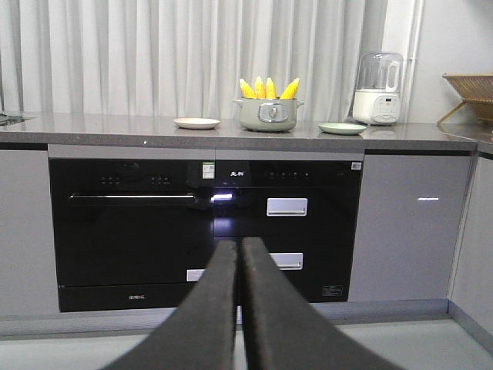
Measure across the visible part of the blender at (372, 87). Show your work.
Real size ≈ 23.2 cm
Edges: (355, 86), (401, 89)
Apparent size = √((401 − 355)² + (89 − 86)²) = 46 px
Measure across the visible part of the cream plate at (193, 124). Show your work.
Real size ≈ 17.9 cm
Edges: (175, 124), (219, 124)
Apparent size = 219 − 175 = 44 px
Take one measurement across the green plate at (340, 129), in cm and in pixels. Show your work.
Real size ≈ 18.0 cm
Edges: (320, 129), (364, 129)
Apparent size = 364 − 320 = 44 px
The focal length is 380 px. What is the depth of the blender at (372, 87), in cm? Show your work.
Distance = focal length × real size ÷ apparent size = 380 × 23.2 ÷ 46 = 191.7 cm
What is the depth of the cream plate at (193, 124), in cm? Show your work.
Distance = focal length × real size ÷ apparent size = 380 × 17.9 ÷ 44 = 154.6 cm
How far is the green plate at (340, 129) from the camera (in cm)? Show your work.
Distance = focal length × real size ÷ apparent size = 380 × 18.0 ÷ 44 = 155.5 cm
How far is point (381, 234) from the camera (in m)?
1.608
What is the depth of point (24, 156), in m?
1.341
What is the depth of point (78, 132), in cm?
136.5
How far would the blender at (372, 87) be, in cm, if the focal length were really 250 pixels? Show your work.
Distance = focal length × real size ÷ apparent size = 250 × 23.2 ÷ 46 = 126.1 cm
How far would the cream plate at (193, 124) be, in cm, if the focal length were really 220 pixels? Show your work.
Distance = focal length × real size ÷ apparent size = 220 × 17.9 ÷ 44 = 89.5 cm
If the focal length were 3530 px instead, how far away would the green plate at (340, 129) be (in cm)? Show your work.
Distance = focal length × real size ÷ apparent size = 3530 × 18.0 ÷ 44 = 1444.1 cm
